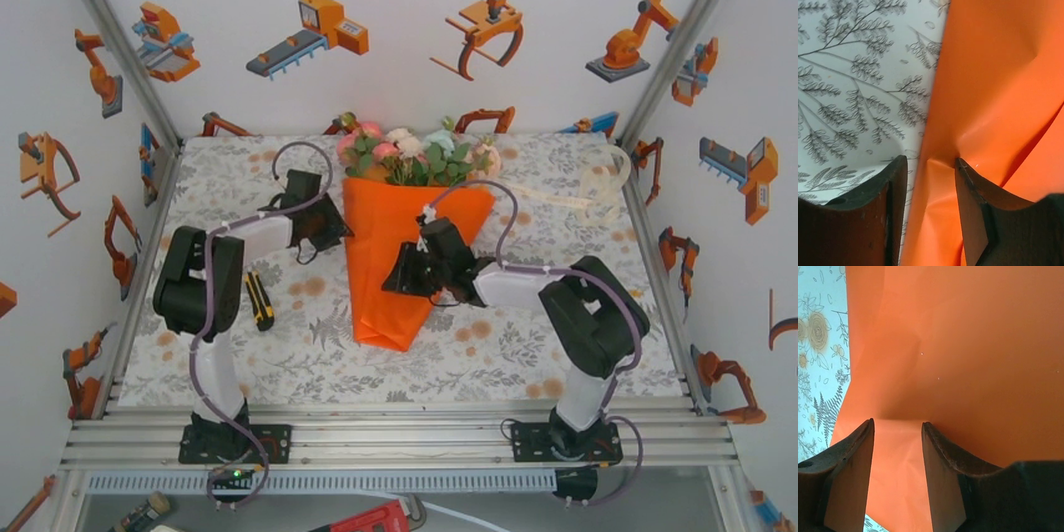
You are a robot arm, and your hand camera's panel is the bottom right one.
Along the line the hand is pointing, how far ahead of the fingertips does the paper at 971,349 lie? Give it in centimeters. Return JSON. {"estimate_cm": 2.2}
The paper at 971,349, left or right of the fingertips, and how much? Give it in centimeters. Return JSON. Count right as positive. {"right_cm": 4.3}
